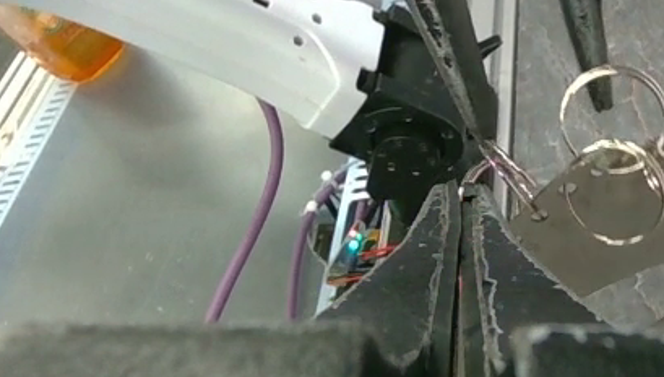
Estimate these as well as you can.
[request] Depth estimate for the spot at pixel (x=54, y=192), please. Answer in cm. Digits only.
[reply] 68.7
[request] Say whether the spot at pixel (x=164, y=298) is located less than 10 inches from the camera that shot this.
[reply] No.
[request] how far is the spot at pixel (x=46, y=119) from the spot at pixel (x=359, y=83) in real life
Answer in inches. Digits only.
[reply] 19.3
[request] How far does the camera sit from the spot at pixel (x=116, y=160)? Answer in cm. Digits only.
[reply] 67.6
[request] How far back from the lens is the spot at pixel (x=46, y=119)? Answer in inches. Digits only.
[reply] 29.9
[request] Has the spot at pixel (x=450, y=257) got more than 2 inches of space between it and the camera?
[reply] Yes.
